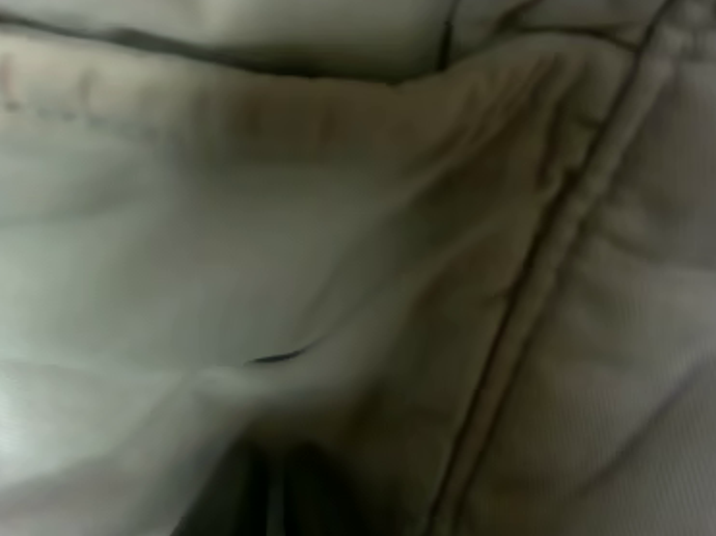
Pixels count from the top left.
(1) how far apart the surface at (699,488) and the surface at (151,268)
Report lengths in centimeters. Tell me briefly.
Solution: Straight line: 9 centimeters.
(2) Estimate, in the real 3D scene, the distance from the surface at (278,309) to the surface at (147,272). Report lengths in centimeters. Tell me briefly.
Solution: The distance is about 2 centimeters.
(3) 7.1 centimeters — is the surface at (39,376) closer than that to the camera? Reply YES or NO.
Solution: NO
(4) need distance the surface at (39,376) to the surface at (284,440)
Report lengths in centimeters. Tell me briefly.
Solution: That's roughly 4 centimeters.
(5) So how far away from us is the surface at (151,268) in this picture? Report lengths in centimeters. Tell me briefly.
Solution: I'd estimate 9 centimeters.
